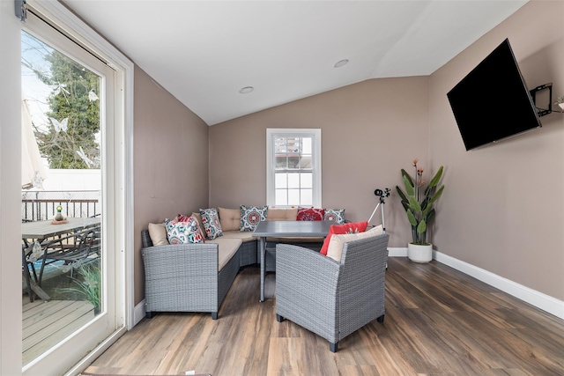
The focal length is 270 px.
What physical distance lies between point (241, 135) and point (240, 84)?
1.44 metres

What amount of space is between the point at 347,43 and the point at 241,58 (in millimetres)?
1217

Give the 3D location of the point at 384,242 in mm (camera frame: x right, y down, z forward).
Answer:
(821, 437, 2154)

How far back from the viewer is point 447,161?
411 centimetres

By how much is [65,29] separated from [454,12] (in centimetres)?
348

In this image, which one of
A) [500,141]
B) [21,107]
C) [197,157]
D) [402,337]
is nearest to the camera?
[21,107]

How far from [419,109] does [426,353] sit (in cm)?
393

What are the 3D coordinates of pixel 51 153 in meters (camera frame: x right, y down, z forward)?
(-1.39, -0.21, 1.63)

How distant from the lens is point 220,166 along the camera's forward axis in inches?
185

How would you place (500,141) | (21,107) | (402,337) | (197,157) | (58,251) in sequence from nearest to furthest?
(21,107) < (58,251) < (402,337) < (500,141) < (197,157)

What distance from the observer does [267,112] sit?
15.3 feet

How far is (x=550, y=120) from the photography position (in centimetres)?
258

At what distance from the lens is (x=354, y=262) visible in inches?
75.5

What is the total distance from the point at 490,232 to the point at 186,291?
353 centimetres

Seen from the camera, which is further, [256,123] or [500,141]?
[256,123]

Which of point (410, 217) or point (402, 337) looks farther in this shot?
point (410, 217)

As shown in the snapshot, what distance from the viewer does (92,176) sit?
1.95 metres

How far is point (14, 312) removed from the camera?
131 centimetres

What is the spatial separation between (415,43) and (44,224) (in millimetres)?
4160

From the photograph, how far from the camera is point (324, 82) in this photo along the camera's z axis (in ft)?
13.5

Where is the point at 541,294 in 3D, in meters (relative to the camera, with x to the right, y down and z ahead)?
(2.51, 1.03, 2.60)

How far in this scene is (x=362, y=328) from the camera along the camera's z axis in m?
2.24

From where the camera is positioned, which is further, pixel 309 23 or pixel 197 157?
pixel 197 157
